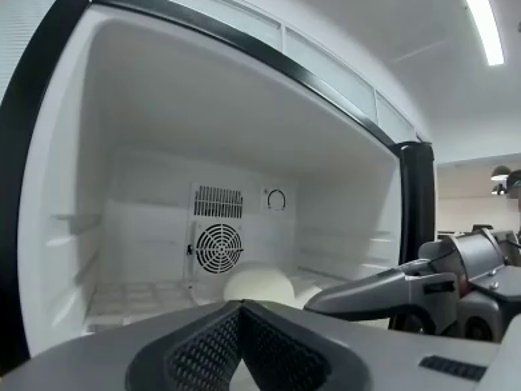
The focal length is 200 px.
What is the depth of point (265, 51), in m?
0.118
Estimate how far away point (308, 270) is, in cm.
36.7
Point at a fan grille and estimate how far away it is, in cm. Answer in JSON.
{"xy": [215, 250], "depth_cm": 31.0}
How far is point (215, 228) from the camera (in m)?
0.314
